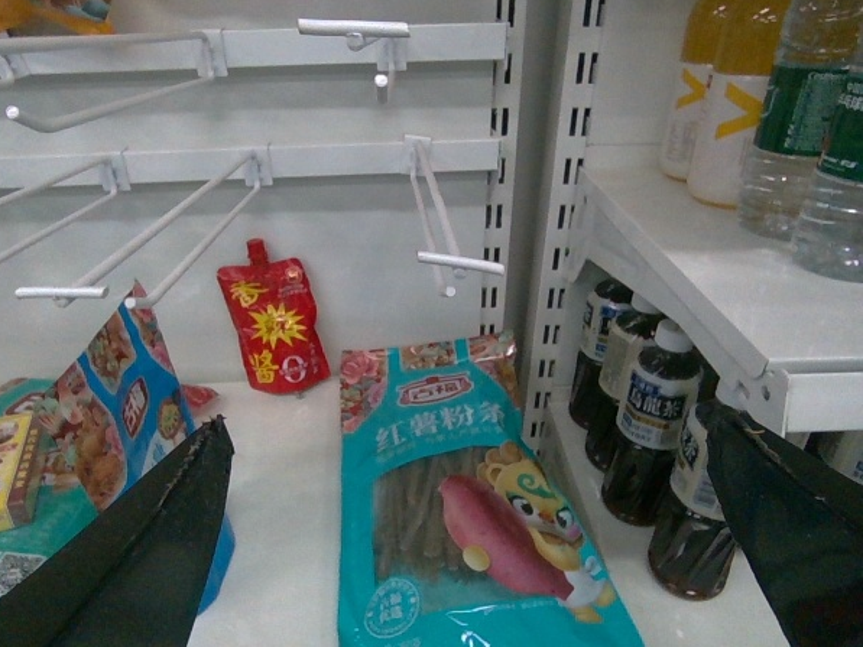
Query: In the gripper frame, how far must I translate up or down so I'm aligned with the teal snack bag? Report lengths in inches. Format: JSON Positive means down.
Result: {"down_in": 11}
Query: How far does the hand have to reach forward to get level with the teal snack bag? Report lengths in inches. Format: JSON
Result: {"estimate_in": 8}
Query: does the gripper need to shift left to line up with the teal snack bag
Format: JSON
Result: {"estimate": false}
